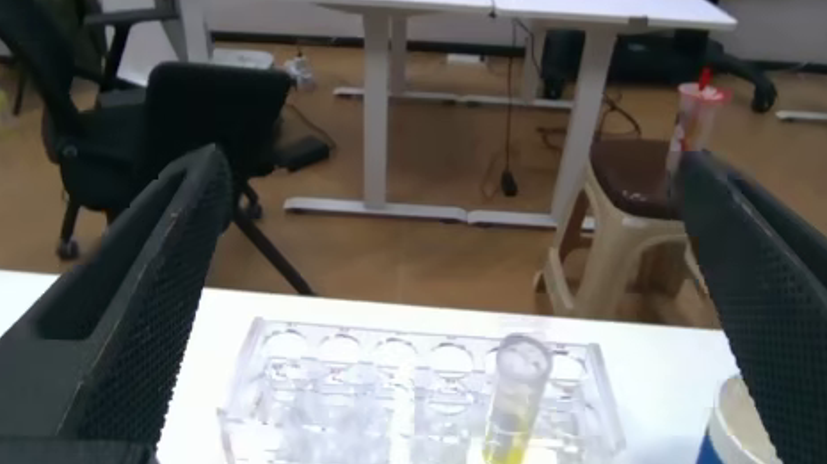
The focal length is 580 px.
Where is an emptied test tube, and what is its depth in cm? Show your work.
Position in the image: (523, 354)
Opposite edges: (493, 399), (538, 410)
Size in the image = sqrt((538 - 493)**2 + (410 - 399)**2) = 46 px
Real size ~ 2.6 cm
Distance = focal length * real size / size in the image = 580 * 2.6 / 46 = 32.8 cm
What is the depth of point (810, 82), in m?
2.992
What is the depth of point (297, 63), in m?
2.673
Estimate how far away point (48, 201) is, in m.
1.865
